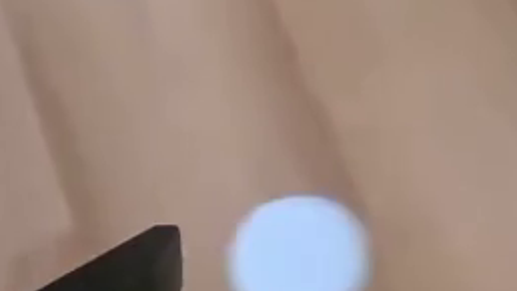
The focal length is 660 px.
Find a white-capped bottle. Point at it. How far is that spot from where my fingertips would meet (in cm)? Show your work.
Where the fingertips would meet: pixel (374, 247), depth ~ 10.9 cm
White-capped bottle: pixel (299, 257), depth ~ 22.5 cm
Forward = object depth - fingertip depth = 22.5 - 10.9 = 11.6 cm
Right of the fingertips ~ -1.4 cm
Down from the fingertips ~ 2.3 cm
Distance = sqrt(forward**2 + right**2 + down**2) = sqrt(11.6**2 + (-1.4)**2 + 2.3**2) = 11.9 cm
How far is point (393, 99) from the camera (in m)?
0.33
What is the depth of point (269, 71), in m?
0.34
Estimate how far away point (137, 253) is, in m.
0.09
